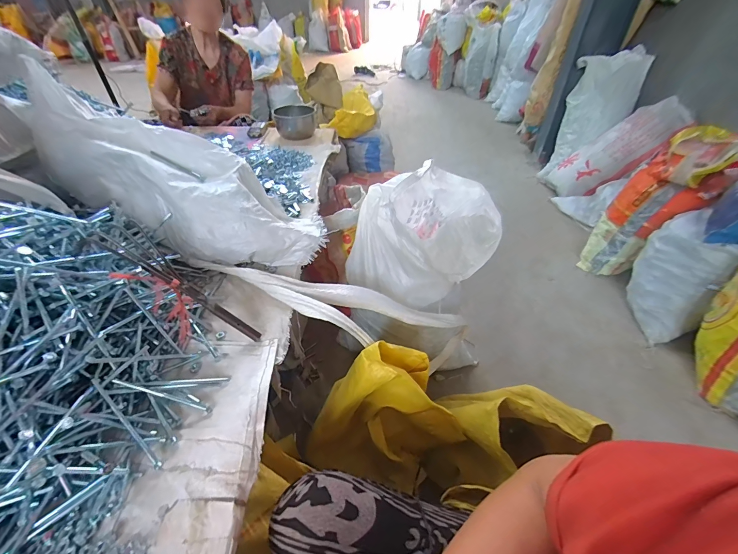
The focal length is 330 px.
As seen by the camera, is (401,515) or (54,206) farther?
(54,206)

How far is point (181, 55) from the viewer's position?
1.301 metres

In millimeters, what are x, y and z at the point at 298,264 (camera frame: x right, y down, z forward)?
(-152, -27, 720)

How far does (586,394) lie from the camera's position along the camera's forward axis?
1016 millimetres

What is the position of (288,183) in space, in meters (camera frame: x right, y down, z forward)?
(-0.225, -0.260, 0.929)

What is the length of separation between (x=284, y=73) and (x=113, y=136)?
1979 millimetres

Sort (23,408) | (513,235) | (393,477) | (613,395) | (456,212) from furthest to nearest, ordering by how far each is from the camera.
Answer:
(513,235)
(613,395)
(456,212)
(393,477)
(23,408)

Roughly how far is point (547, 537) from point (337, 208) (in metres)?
1.058

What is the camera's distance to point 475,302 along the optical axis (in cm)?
118.8

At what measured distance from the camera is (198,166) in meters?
0.689

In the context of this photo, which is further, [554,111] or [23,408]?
[554,111]

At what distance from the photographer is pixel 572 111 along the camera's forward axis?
1625 millimetres

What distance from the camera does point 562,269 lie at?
4.641 ft

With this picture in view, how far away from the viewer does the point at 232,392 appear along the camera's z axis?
1.628ft

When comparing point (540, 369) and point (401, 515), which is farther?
point (540, 369)

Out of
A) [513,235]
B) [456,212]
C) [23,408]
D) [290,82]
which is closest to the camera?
[23,408]

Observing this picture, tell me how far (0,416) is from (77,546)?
0.165 meters

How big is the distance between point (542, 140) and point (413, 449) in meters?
1.874

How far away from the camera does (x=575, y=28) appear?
1.381 m

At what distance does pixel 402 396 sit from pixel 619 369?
33.58 inches

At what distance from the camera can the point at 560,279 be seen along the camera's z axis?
1390 mm

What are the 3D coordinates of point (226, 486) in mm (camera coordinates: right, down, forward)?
(-174, 255, 408)

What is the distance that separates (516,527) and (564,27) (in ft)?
6.338
